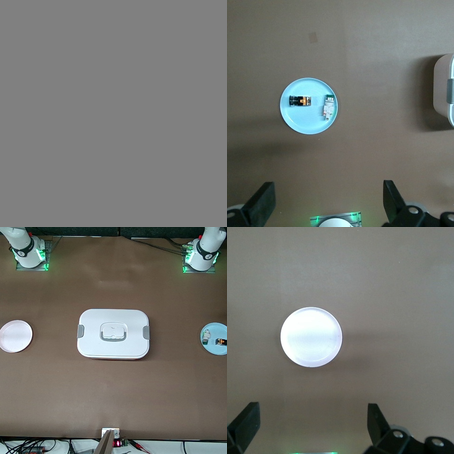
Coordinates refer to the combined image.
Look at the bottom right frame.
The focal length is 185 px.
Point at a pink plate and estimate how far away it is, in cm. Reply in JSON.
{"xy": [311, 336], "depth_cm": 57.0}
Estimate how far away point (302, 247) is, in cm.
51.8
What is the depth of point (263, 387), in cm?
60.3
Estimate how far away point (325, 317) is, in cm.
55.7
